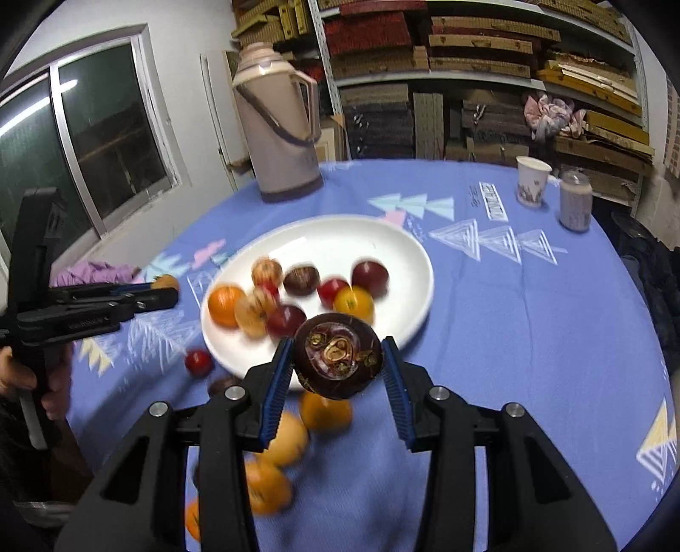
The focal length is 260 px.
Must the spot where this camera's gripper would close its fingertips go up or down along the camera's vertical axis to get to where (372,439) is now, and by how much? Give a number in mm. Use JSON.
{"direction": "down", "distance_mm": 85}

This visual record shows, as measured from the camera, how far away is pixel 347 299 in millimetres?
231

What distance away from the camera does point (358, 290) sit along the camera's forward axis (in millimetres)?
238

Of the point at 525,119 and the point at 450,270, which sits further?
the point at 525,119

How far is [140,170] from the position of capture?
1.075 m

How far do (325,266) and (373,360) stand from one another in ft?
0.776

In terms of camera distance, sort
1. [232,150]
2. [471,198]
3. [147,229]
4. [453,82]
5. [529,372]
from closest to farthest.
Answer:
[529,372] → [471,198] → [453,82] → [147,229] → [232,150]

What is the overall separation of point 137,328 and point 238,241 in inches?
9.52

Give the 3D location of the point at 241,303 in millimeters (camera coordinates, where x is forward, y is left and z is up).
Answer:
(241, 91, -23)

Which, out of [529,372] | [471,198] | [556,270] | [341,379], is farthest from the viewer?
[471,198]

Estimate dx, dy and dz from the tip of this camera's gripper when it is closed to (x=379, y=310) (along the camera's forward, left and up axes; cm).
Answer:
(13.2, -4.3, 0.5)

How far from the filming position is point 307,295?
29.5 cm

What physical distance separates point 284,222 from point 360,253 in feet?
0.662

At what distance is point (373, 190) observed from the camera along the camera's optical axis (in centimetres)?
52.1

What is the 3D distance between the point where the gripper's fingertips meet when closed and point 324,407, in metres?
0.065

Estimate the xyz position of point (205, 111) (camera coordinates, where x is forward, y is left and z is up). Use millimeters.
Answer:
(1205, 796, 1029)

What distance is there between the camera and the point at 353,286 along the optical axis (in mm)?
265

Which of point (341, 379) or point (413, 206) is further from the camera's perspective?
point (413, 206)

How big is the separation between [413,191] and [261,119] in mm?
349

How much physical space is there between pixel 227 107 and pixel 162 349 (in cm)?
166.8

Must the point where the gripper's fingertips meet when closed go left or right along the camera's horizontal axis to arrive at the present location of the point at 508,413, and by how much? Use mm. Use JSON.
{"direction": "right", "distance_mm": 51}

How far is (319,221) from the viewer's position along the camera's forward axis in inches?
14.70

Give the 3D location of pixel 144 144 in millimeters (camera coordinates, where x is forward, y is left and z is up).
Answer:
(1044, 1098, 775)

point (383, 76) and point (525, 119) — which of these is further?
point (383, 76)

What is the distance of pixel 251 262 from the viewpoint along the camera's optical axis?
13.81 inches

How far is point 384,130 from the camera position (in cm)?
128.0
